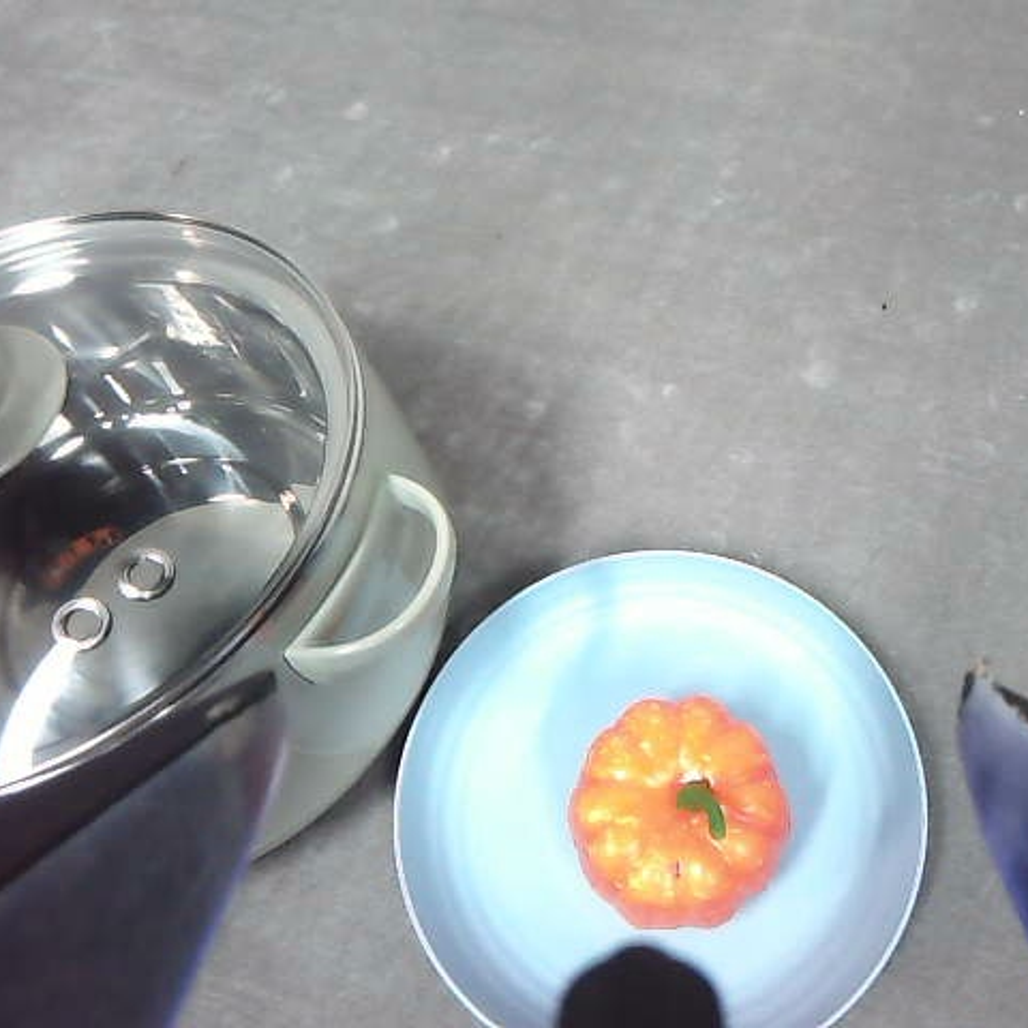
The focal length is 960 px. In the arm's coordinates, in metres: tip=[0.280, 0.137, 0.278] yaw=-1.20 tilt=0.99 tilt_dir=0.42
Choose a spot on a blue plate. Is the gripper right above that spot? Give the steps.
Blue plate: at (844, 857)
Where the gripper would land: (670, 1006)
Error right in the picture: about 0.066 m
Error up in the picture: about 0.049 m
Picture right, in the arm's axes = (cos(yaw), sin(yaw)) = (cos(-1.20), sin(-1.20)) = (0.362, -0.932)
Picture up, in the arm's axes = (-sin(yaw), cos(yaw)) = (0.932, 0.362)
Move = error right * picture right + error up * picture up = 0.066 * (0.362, -0.932) + 0.049 * (0.932, 0.362) = (0.070, -0.044) m
Goal = tip + move = (0.280, 0.137) + (0.070, -0.044) = (0.350, 0.093) m
Length of the move = sqrt(0.070^2 + (-0.044)^2) = 0.083 m
Lined up (within 0.02 m)? 0.083 >= 0.02, so no
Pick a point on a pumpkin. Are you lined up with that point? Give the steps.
Pumpkin: at (679, 810)
Where the gripper would land: (670, 1006)
Error right in the picture: about 0.006 m
Error up in the picture: about 0.050 m
Picture right, in the arm's axes = (cos(yaw), sin(yaw)) = (cos(-1.20), sin(-1.20)) = (0.362, -0.932)
Picture up, in the arm's axes = (-sin(yaw), cos(yaw)) = (0.932, 0.362)
Move = error right * picture right + error up * picture up = 0.006 * (0.362, -0.932) + 0.050 * (0.932, 0.362) = (0.049, 0.013) m
Goal = tip + move = (0.280, 0.137) + (0.049, 0.013) = (0.329, 0.150) m
Length of the move = sqrt(0.049^2 + 0.013^2) = 0.051 m
Lined up (within 0.02 m)? 0.051 >= 0.02, so no
